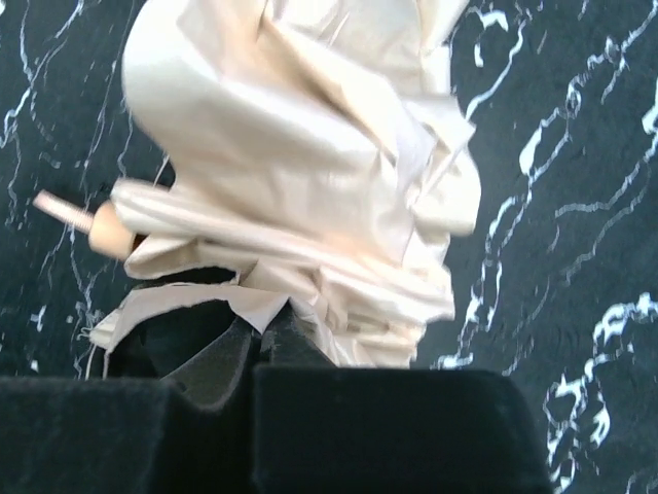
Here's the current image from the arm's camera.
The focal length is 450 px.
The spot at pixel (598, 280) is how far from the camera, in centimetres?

29.5 cm.

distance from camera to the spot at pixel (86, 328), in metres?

0.276 m.

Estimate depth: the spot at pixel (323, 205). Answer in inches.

6.4 in.

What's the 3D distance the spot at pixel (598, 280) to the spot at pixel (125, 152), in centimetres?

30.4 cm.

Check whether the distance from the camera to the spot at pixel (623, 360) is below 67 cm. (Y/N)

Y.

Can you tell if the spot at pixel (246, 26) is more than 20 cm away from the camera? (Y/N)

N.

